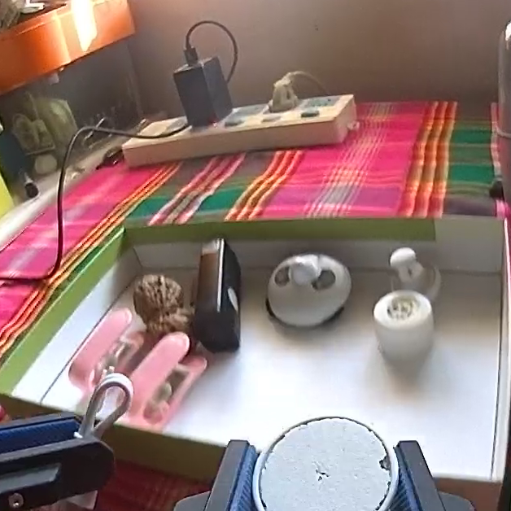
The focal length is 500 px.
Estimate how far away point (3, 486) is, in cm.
11.7
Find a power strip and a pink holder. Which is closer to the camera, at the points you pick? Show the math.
Power strip: at (323, 120), depth ~ 42.5 cm
Pink holder: at (165, 376), depth ~ 21.5 cm
Comparison: 21.5 < 42.5
Closer: pink holder
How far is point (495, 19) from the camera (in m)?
0.452
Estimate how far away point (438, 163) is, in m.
0.375
